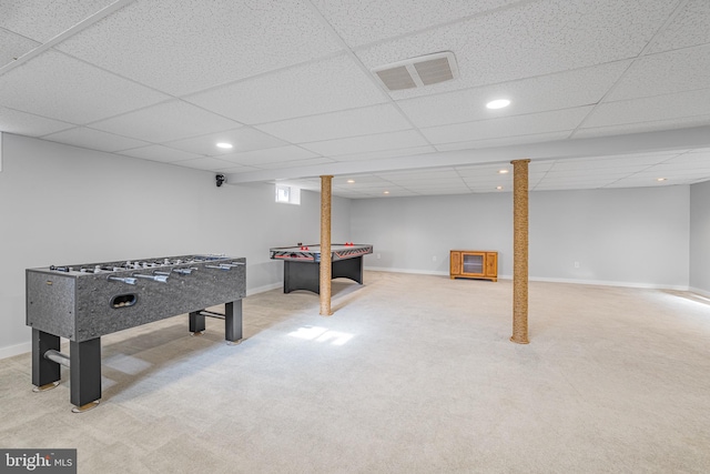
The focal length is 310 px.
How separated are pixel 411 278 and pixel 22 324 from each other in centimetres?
712

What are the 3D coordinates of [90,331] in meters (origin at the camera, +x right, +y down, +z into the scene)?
(-1.92, 0.69, 2.25)

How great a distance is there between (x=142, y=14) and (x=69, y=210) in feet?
11.2

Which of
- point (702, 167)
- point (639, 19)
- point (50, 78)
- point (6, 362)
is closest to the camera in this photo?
point (639, 19)

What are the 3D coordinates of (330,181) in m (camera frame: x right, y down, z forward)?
(-0.39, -0.88, 4.89)

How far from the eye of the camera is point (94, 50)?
1.67m

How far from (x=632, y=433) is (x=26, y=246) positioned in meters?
5.62

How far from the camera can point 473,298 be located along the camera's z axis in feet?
19.7

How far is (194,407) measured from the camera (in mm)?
2262

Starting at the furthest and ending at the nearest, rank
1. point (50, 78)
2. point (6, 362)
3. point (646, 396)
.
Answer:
1. point (6, 362)
2. point (646, 396)
3. point (50, 78)

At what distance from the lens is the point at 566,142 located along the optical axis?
134 inches

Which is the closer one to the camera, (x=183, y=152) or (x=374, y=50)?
(x=374, y=50)

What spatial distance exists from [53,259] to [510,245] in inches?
346

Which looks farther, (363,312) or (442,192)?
(442,192)

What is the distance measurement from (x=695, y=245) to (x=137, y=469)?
31.4 feet

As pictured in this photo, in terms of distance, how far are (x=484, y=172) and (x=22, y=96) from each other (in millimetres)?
5583

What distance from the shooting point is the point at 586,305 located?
212 inches

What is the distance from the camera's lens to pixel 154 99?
2.34 m

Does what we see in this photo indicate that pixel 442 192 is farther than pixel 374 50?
Yes

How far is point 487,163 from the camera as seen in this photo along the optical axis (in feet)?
12.7

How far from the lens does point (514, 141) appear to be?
347 centimetres

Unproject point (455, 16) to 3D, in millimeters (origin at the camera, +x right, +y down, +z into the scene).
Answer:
(456, -1002, 1405)

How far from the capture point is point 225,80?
2.04 m
